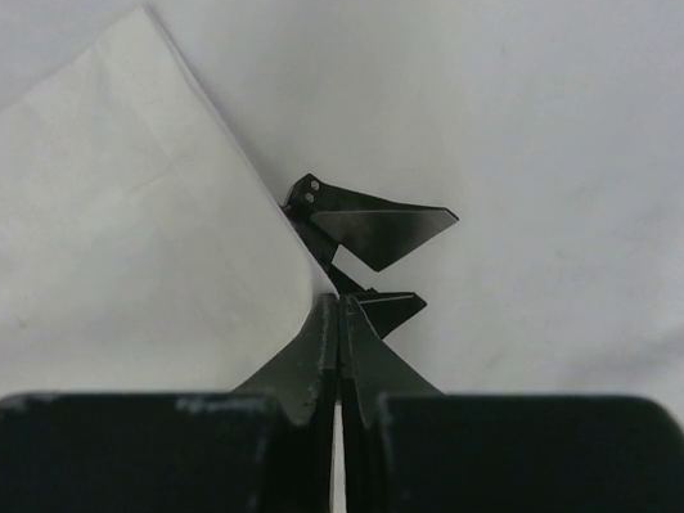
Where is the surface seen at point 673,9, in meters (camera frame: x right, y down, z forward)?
(0.118, -0.088, 0.176)

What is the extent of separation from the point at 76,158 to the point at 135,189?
23 mm

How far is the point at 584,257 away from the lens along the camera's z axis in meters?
0.179

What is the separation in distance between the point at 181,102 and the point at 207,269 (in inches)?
2.30

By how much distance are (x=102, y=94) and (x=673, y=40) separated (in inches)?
7.99

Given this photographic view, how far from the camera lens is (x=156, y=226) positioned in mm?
172

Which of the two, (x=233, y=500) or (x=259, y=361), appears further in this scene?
(x=259, y=361)

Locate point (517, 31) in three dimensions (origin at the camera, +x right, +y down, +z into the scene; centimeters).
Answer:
(6.2, -7.9, 17.4)

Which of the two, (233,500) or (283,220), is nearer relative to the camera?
(233,500)

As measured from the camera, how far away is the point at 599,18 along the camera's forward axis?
0.574 ft

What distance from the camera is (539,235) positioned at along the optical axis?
17.8 centimetres

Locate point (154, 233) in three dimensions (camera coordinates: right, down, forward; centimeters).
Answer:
(-6.4, -0.8, 17.2)

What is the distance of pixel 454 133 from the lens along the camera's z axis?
0.176 m

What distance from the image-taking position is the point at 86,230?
0.172 m

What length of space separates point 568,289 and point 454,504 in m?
0.167

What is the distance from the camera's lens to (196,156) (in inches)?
6.79

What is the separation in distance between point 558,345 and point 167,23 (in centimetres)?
17.8

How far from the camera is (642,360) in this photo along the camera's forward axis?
182 mm

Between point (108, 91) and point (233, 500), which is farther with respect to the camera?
point (108, 91)

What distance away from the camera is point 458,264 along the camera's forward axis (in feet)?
0.585

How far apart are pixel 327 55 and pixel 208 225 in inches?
2.82
